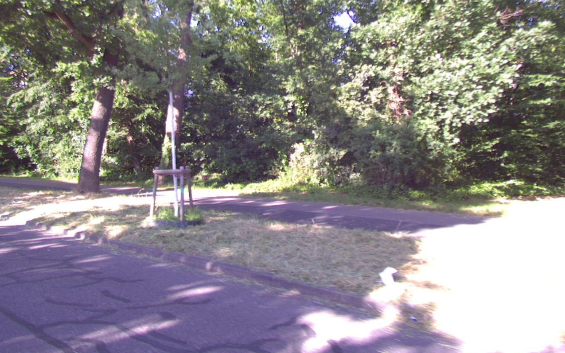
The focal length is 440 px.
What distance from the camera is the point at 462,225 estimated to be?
8.81m

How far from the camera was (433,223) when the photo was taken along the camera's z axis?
29.3 feet

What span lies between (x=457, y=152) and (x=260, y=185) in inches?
283

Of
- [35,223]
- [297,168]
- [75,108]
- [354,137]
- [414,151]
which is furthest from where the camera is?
[75,108]

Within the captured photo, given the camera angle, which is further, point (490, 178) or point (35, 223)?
point (490, 178)

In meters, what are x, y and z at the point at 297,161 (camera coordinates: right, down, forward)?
(0.55, -0.57, 17.14)

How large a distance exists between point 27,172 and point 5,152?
12.2ft

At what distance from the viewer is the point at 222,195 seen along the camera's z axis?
14862 millimetres

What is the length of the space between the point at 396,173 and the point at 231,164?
7570mm

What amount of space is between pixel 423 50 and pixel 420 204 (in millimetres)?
4119

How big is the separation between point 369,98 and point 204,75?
7702 millimetres

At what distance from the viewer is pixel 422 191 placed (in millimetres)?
13422

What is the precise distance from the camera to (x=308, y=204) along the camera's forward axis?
39.9ft

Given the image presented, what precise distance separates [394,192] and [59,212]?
9.26 m

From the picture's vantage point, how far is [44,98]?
79.8ft

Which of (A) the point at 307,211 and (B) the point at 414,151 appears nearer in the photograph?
(A) the point at 307,211

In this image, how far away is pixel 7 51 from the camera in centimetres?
2243

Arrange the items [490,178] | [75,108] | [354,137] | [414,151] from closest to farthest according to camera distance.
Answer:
[414,151], [354,137], [490,178], [75,108]

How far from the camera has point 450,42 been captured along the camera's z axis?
1222 cm

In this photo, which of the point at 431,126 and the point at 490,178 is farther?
the point at 490,178

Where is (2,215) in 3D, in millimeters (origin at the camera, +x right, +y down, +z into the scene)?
(-7354, 1012, 11340)

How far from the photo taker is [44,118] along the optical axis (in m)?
23.8

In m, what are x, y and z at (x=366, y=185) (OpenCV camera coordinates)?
(2.71, 0.27, 14.62)
